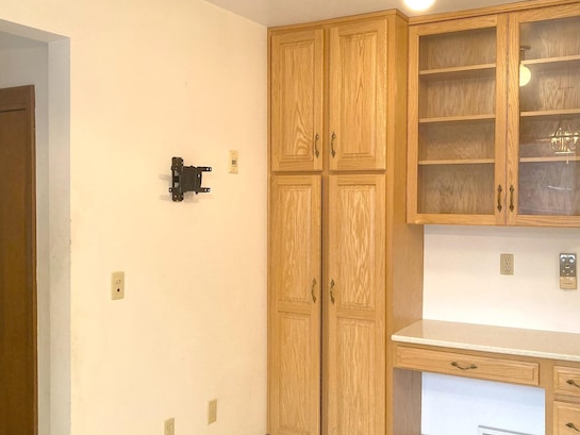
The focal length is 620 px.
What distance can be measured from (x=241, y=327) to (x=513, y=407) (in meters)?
1.55

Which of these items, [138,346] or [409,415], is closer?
[138,346]

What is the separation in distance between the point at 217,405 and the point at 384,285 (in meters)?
1.08

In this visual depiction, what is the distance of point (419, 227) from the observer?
11.8 feet

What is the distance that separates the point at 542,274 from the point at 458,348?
26.4 inches

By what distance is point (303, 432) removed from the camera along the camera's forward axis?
137 inches

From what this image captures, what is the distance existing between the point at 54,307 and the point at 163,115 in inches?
38.5

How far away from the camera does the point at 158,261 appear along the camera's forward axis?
2.88 metres

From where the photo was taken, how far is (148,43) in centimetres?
281

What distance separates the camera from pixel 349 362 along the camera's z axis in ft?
11.0

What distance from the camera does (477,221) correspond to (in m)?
3.21

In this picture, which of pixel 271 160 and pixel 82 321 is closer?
pixel 82 321

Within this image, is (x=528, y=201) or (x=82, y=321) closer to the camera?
(x=82, y=321)

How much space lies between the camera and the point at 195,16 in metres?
3.06

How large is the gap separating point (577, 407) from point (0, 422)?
2.69 metres

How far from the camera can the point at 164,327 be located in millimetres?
2930

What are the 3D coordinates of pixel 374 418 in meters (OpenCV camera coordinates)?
(0.44, 1.06, 3.28)

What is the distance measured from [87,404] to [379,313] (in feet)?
4.90

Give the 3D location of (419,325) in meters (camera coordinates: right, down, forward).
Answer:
(0.72, 0.60, 3.44)

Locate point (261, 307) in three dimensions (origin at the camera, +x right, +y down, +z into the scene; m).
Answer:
(-0.17, 0.52, 3.59)

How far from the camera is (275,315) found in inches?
141
